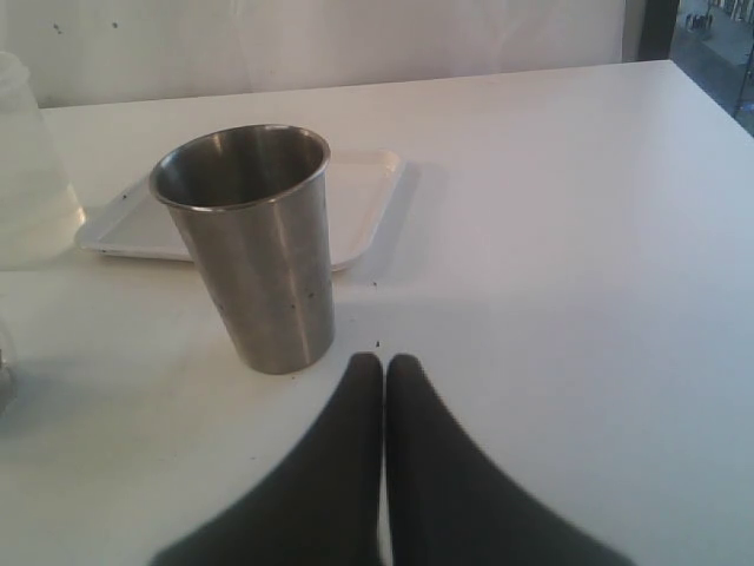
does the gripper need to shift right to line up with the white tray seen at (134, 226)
No
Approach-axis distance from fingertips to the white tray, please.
About 15.0 inches
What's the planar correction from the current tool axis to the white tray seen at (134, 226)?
8.0 inches left, then 3.0 inches down
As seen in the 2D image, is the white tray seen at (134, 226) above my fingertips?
Yes
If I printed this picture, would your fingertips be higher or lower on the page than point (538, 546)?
Higher
